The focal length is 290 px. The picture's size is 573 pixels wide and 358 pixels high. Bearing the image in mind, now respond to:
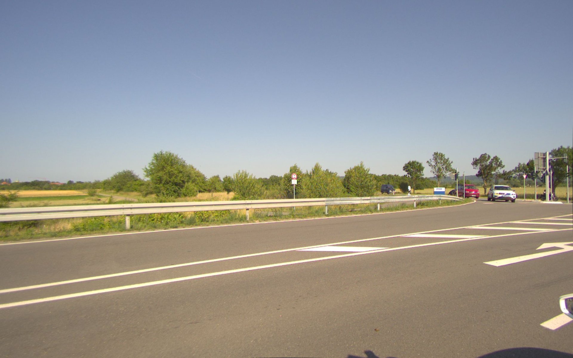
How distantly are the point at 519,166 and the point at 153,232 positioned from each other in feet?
240

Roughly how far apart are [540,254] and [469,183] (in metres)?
42.4

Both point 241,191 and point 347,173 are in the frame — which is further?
point 347,173

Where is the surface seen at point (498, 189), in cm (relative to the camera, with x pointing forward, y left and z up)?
(2905, -2072, -78)

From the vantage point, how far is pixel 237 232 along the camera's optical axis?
8.18 m

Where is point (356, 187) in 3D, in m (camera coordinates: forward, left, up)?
(42.86, -9.89, -0.88)

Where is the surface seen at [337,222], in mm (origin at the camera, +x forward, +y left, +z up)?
(10445, -1729, -1400)

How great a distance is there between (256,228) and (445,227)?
6208 mm

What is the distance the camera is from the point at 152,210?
9093 millimetres

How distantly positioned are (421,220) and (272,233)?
6.36m

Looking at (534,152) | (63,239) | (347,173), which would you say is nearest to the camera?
(63,239)

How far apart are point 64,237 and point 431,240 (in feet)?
29.6

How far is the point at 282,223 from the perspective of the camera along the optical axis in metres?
9.91

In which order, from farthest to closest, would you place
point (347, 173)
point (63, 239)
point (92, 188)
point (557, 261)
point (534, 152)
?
point (92, 188) → point (347, 173) → point (534, 152) → point (63, 239) → point (557, 261)

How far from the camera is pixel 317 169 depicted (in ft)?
153

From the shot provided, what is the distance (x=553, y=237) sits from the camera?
328 inches

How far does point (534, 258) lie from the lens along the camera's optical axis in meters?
5.90

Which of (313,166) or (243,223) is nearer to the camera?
(243,223)

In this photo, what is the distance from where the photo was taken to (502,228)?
32.2 feet

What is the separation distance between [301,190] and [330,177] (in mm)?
8348

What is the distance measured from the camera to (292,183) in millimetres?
34411

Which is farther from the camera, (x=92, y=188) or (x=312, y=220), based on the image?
(x=92, y=188)

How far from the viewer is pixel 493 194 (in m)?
28.8
